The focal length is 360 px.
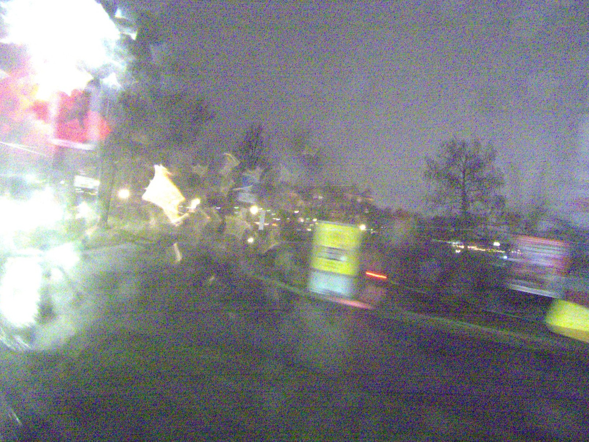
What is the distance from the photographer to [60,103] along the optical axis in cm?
552

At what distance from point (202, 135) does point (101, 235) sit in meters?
5.75

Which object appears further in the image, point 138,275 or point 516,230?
point 516,230

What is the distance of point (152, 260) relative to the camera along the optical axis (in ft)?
31.8

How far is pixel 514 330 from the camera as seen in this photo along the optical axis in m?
5.97

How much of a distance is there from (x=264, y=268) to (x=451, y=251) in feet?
16.9

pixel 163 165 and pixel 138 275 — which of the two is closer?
pixel 138 275

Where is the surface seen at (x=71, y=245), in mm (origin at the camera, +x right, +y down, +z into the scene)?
(-6328, 684, 10416)

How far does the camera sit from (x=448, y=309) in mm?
8265

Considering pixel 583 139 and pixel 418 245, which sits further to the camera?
pixel 418 245

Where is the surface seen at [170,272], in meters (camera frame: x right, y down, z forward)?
(-2.81, 1.12, 8.25)

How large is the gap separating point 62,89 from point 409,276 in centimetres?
938

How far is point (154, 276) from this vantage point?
7.61 m

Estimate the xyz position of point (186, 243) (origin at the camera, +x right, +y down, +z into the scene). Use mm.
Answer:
(-4404, 875, 14849)

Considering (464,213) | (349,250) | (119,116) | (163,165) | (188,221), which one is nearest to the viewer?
(349,250)

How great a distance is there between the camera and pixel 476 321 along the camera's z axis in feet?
23.3

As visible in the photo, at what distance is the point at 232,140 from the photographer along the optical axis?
1223 centimetres

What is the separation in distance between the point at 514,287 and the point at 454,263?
1519 millimetres

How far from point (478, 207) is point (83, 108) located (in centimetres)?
3284

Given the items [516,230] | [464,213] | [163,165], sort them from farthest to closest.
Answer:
1. [464,213]
2. [163,165]
3. [516,230]

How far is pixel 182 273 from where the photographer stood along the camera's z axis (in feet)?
27.5

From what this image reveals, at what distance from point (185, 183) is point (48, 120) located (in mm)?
36350

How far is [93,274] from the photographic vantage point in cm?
721
